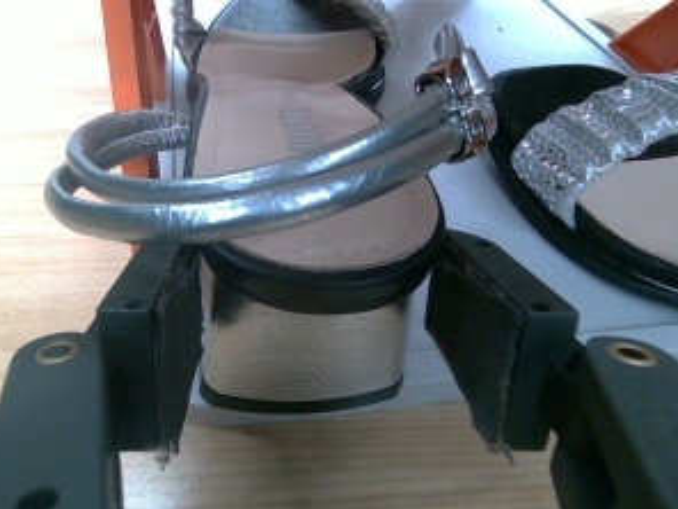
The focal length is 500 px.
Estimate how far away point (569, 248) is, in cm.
16.4
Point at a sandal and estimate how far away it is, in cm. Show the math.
Position in the image: (656, 218)
Edges: (629, 81), (629, 287)
Size in pixels = 287 - 81 = 206 px
Physical size ≈ 6.7 cm
Distance = focal length · physical size / size in pixels = 500 · 6.7 / 206 = 16.3 cm
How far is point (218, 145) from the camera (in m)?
0.121
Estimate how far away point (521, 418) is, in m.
0.082
